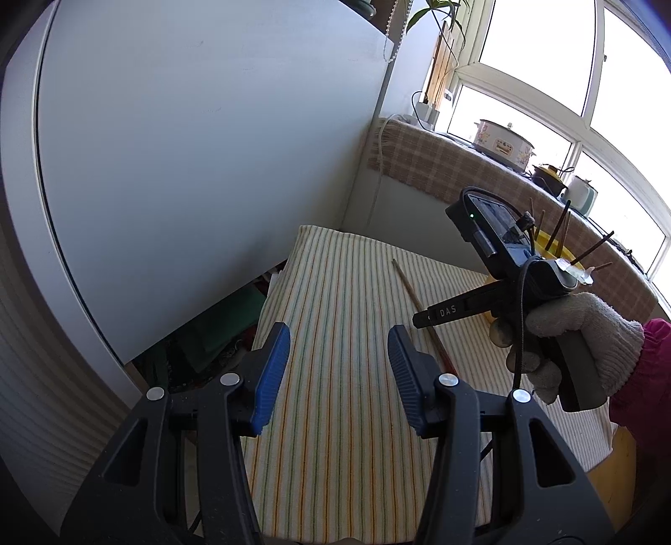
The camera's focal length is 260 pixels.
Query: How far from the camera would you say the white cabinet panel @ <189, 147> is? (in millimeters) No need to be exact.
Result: 225 millimetres
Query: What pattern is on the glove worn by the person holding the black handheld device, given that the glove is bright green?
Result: The glove isn't green; it's plain greyish-white.
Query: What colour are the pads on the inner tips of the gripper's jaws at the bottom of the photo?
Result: Blue
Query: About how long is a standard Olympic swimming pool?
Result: An Olympic swimming pool is 50 metres long.
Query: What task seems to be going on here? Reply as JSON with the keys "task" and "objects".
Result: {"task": "picking up or sorting sticks with handheld grippers over a cloth-covered table", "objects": ["brown stick", "handheld gripper", "striped cloth"]}
